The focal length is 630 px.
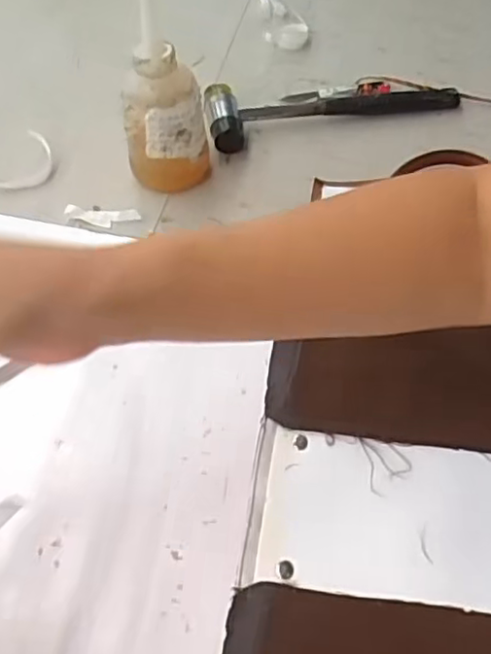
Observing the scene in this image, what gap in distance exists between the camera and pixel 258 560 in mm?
364

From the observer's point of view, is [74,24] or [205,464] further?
[74,24]

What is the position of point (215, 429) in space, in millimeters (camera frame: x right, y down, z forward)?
(-18, 63, 411)

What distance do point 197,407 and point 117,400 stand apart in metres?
0.052

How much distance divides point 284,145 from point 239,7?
307 millimetres

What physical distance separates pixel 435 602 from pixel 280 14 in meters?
0.590

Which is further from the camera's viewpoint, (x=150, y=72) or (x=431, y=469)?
(x=150, y=72)

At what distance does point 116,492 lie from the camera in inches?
15.41

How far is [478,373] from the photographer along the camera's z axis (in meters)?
0.411

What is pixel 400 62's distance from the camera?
63.5cm

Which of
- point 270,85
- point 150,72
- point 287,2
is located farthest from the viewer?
point 287,2

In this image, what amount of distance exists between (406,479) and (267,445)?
8.6 cm

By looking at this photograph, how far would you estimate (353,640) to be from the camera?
341 millimetres

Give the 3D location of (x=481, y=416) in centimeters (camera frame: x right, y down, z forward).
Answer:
(15.1, 5.6, 39.9)

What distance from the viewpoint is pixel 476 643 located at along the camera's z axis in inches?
13.32

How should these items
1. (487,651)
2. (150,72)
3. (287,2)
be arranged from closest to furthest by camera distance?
(487,651) → (150,72) → (287,2)

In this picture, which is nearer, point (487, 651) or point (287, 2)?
point (487, 651)

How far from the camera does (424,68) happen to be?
626 millimetres

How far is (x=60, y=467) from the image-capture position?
398 millimetres

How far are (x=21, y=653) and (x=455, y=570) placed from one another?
9.03 inches

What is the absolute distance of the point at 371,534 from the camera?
14.47 inches

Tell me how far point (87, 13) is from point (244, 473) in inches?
20.39

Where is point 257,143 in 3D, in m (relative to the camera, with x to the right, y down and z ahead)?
(0.011, -0.169, 0.560)
